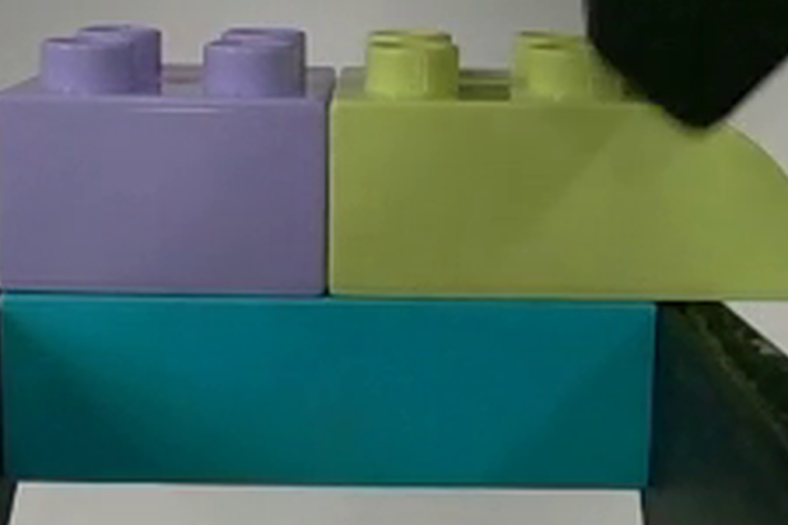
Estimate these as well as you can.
1. How far should the lavender brick at pixel (145, 176) move left/right, up/down and forward/back, in the camera's frame, to reach where the curved lime brick at pixel (527, 183) is?
Right by 3.5 centimeters, down by 0.1 centimeters, back by 0.0 centimeters
2. Would the robot find the curved lime brick at pixel (527, 183) too wide for its fingers, which open to 3.8 centimeters?
No
